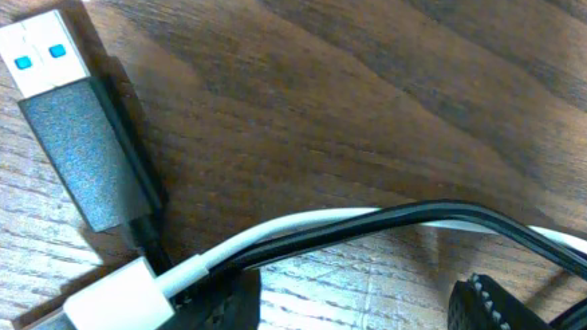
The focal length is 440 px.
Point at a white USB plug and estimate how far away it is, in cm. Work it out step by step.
Pixel: (35, 44)
Endpoints: (24, 20), (54, 88)
Span in the image = sqrt((54 - 24)**2 + (88 - 20)**2) = 74 px
Actual span ~ 1.2 cm
Distance = focal length * actual span / span in the image = 440 * 1.2 / 74 = 7.1 cm
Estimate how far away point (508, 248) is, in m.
0.105
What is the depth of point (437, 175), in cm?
9.7
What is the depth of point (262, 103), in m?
0.088
